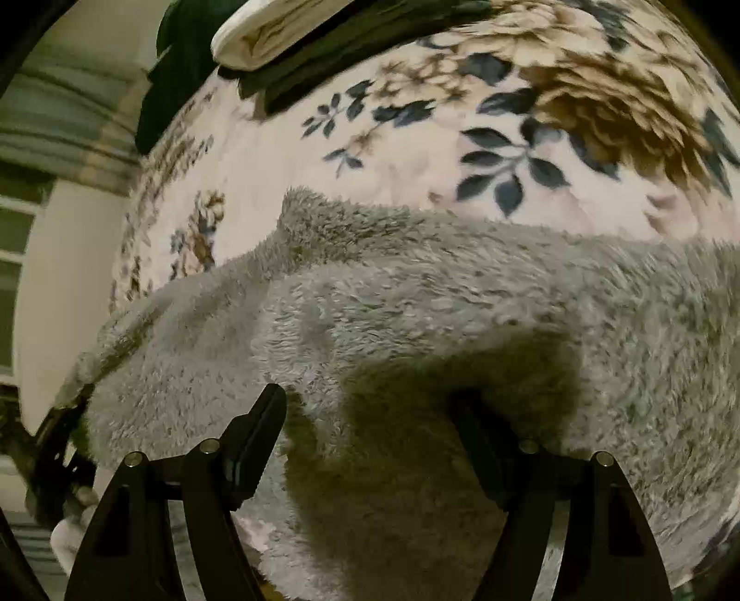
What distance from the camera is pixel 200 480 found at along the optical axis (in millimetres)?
55

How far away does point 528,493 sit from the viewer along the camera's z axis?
4.9 centimetres

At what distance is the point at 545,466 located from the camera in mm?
56

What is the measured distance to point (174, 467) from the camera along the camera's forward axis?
0.062 metres

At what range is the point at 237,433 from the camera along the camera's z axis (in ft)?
0.257

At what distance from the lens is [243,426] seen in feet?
0.271

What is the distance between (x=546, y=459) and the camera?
0.058m
